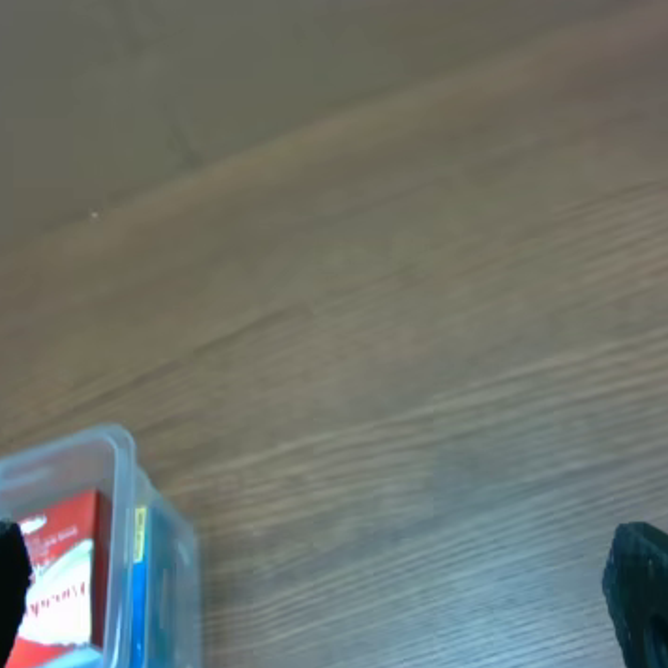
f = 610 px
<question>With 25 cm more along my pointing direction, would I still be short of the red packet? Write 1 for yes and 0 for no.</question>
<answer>0</answer>
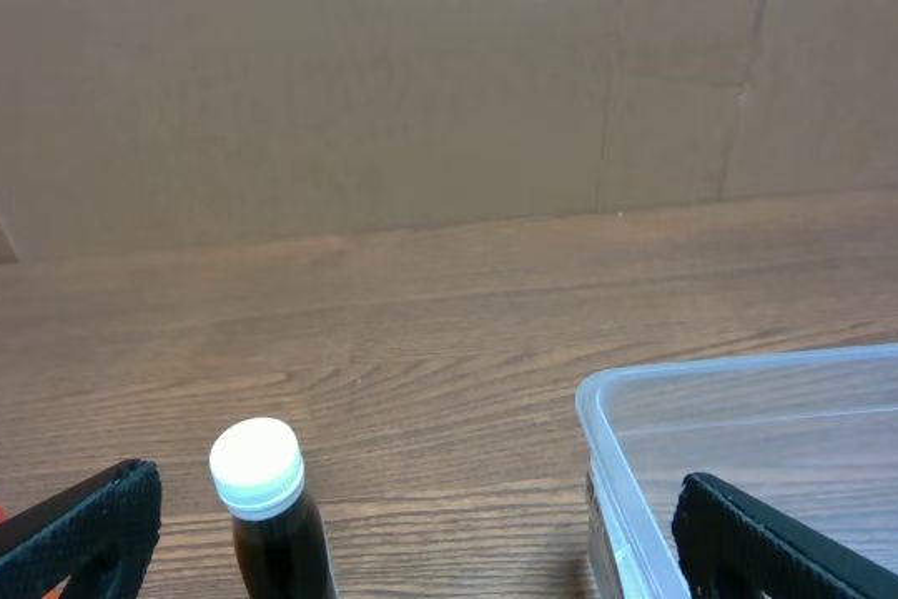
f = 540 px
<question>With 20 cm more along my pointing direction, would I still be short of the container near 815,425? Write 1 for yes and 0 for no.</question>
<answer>0</answer>
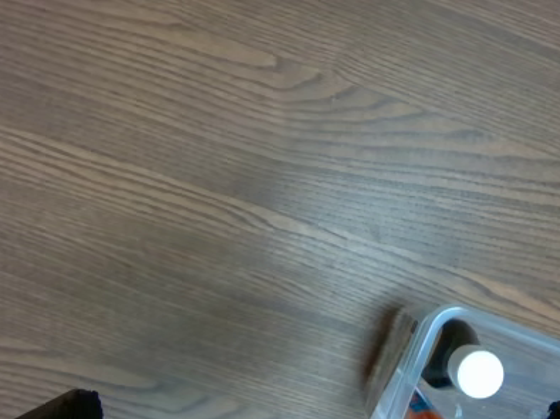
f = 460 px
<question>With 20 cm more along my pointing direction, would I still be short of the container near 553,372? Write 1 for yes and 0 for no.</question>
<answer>1</answer>
